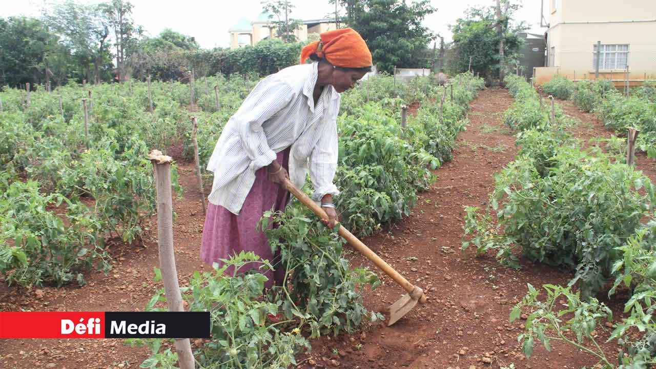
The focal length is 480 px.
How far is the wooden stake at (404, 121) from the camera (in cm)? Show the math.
Edges: (404, 105), (403, 137)
Real span: about 32.7 cm
Apparent span = sqrt((404 - 403)^2 + (137 - 105)^2) = 32 px
Depth = focal length * real span / apparent span = 480 * 32.7 / 32 = 490.5 cm
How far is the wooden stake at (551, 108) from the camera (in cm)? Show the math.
Edges: (550, 95), (553, 125)
Real span: about 36.7 cm
Apparent span = sqrt((553 - 550)^2 + (125 - 95)^2) = 30 px
Depth = focal length * real span / apparent span = 480 * 36.7 / 30 = 587.2 cm
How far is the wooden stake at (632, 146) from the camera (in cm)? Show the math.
Edges: (632, 127), (631, 165)
Real span: about 24.9 cm
Apparent span = sqrt((632 - 631)^2 + (165 - 127)^2) = 38 px
Depth = focal length * real span / apparent span = 480 * 24.9 / 38 = 314.5 cm
